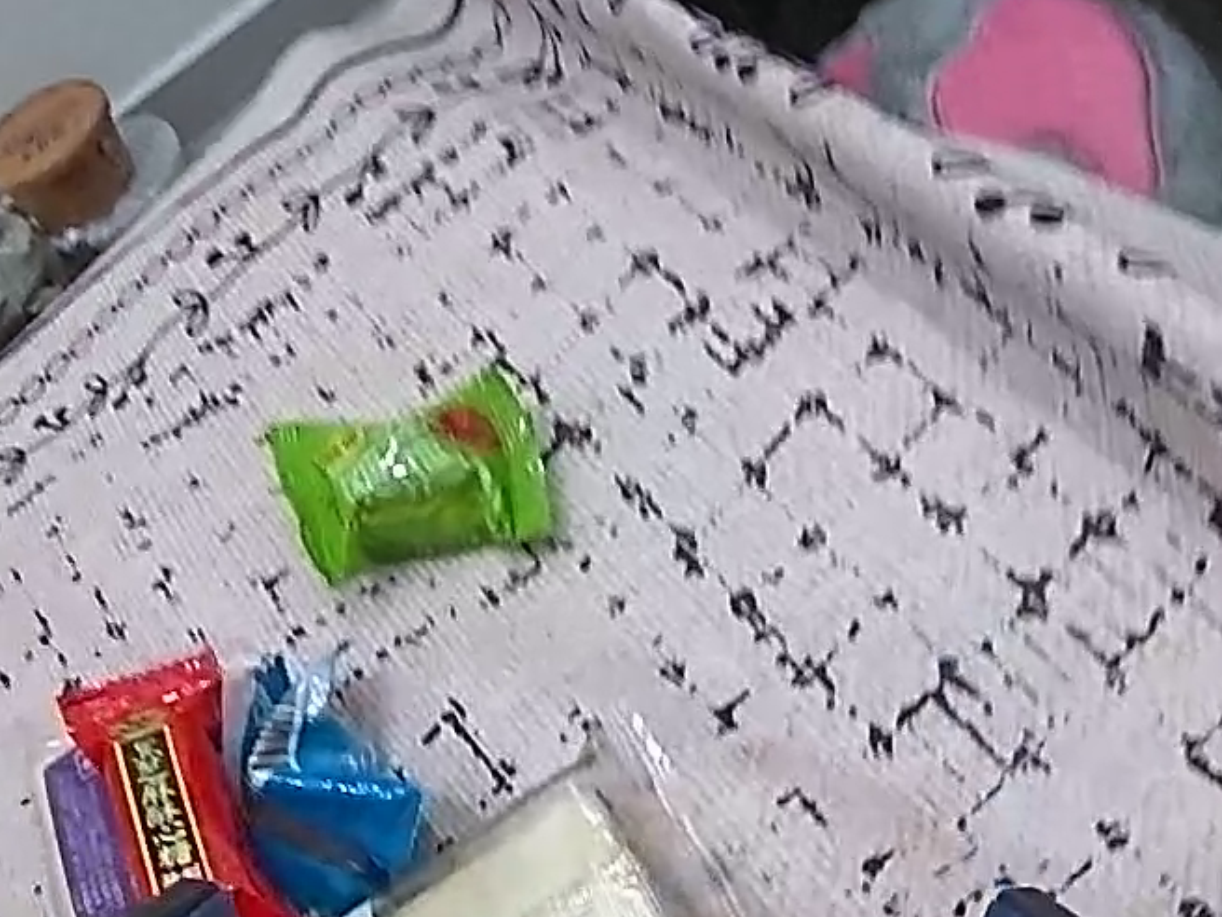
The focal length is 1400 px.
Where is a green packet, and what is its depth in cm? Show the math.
Position in the image: (444, 478)
Endpoints: (295, 513), (539, 446)
Apparent size = √((539 − 295)² + (513 − 446)²) = 253 px
True size ≈ 5.5 cm
Depth = focal length × true size / apparent size = 1400 × 5.5 / 253 = 30.4 cm
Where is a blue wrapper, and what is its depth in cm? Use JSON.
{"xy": [330, 806], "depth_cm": 25.6}
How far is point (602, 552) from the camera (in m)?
0.297
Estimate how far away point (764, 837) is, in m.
0.242
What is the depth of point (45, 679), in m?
0.340
